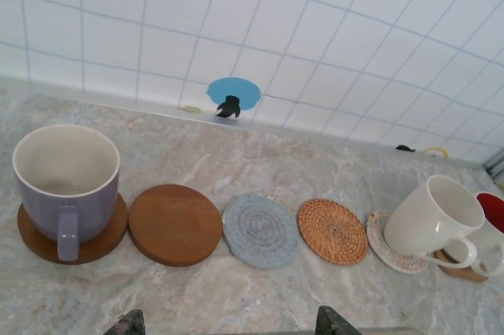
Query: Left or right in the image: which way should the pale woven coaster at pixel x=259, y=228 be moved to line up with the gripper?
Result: left
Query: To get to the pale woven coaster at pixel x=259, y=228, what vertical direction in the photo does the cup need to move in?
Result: down
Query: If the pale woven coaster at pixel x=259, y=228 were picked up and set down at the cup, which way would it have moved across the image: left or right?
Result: left
